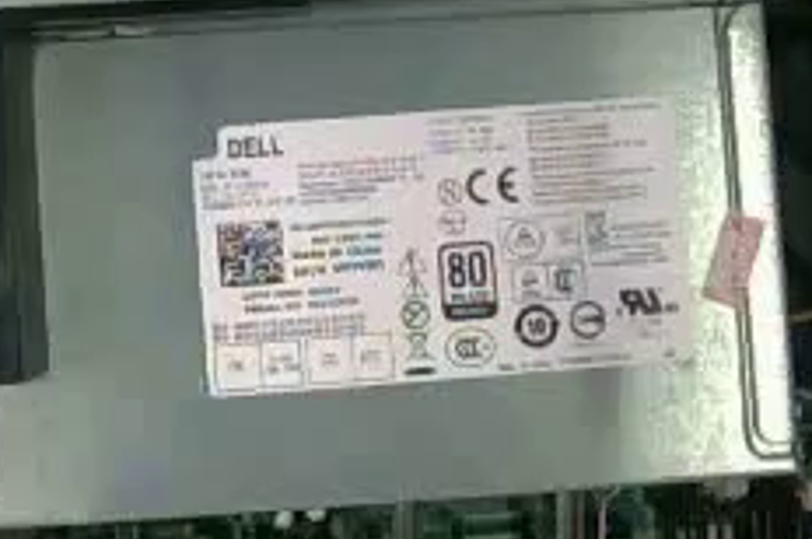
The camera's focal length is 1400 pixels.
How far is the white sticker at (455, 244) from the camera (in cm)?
22.2
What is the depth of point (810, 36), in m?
0.372
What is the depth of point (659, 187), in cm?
22.2
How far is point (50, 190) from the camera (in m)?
0.219
